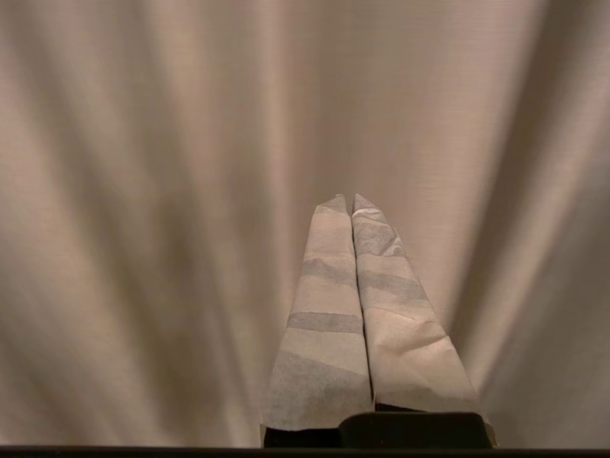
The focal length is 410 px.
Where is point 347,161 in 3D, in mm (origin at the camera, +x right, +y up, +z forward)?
(32, 50, 308)

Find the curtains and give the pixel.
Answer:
(98, 191)

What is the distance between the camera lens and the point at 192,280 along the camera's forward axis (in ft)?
1.231

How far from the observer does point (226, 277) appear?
375 millimetres

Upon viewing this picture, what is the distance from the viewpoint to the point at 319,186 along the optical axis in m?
0.322

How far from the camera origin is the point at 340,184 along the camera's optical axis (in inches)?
12.55

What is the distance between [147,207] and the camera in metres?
0.332

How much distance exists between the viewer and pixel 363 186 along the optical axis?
318 millimetres

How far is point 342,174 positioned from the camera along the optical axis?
315 mm

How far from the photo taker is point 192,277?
1.227 feet
